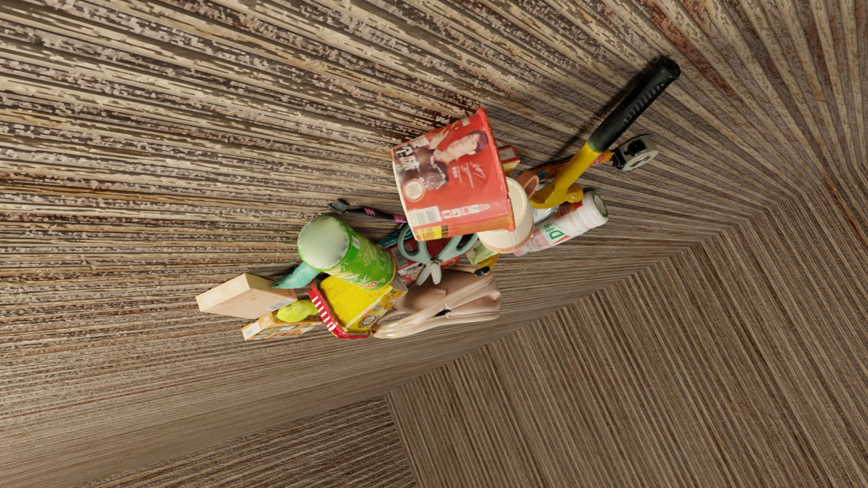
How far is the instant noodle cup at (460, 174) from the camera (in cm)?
67.6
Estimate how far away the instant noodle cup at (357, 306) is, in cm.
102.5
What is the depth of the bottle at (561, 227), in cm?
120.2
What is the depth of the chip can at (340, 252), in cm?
87.0
